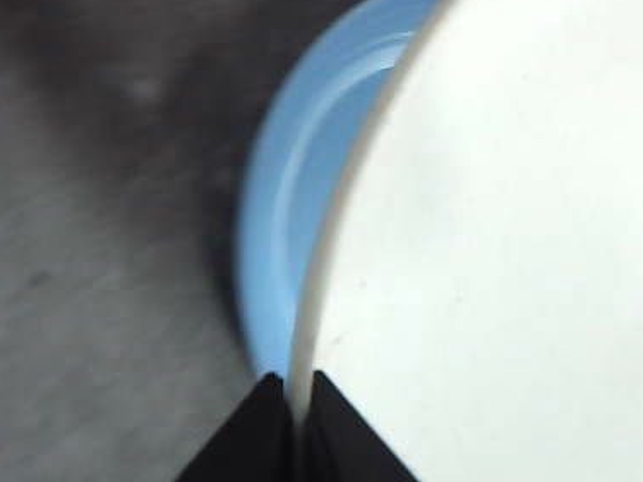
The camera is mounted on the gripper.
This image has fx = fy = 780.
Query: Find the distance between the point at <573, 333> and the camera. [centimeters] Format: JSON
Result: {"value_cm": 16.3}
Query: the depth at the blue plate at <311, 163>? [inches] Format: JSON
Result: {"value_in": 11.4}
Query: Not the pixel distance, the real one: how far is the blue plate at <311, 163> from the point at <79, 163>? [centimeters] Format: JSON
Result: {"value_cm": 8.5}
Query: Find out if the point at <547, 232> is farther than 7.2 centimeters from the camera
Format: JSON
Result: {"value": true}
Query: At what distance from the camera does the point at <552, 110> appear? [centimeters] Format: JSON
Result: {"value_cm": 14.2}
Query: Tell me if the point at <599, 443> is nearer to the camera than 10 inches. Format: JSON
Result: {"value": true}
